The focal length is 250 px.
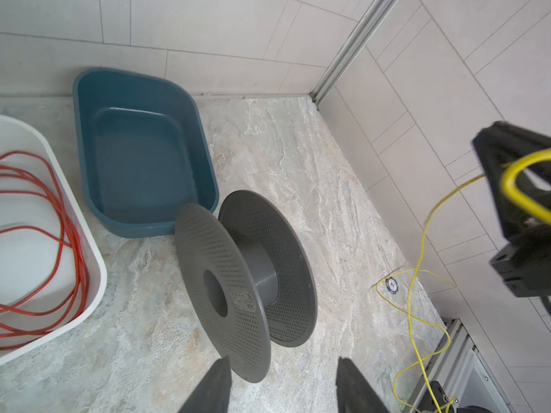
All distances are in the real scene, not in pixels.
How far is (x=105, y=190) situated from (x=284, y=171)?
337 millimetres

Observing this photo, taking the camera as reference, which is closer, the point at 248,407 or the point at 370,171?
the point at 248,407

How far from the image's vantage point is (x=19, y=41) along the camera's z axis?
0.355m

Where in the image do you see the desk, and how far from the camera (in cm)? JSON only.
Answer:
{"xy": [345, 183], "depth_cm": 66.4}

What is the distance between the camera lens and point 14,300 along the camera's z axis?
0.277 m

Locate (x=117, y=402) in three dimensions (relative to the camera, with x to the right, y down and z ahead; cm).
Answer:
(-18.1, 21.2, 27.7)

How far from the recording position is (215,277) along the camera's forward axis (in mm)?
290

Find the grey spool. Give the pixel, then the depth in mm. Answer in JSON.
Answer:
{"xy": [243, 283], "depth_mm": 215}

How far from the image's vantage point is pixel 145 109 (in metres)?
0.459

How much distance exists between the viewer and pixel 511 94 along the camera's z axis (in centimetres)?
49.4

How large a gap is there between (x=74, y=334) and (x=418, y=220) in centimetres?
74.6

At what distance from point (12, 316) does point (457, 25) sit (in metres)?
0.846

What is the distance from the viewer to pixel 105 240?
34.7 centimetres

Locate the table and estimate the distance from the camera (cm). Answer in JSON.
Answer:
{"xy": [286, 144], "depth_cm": 61.8}

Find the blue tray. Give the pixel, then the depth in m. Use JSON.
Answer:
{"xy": [143, 151], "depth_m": 0.430}

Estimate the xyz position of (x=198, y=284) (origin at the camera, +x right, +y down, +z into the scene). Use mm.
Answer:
(-99, 95, 319)

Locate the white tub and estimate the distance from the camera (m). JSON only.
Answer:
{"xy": [6, 206], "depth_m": 0.312}

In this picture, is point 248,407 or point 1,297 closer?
point 1,297

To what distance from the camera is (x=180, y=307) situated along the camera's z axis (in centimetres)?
35.2

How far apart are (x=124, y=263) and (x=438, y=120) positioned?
2.275ft

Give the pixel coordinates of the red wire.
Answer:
(77, 260)

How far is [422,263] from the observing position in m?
0.688

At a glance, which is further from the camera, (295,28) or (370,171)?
(370,171)
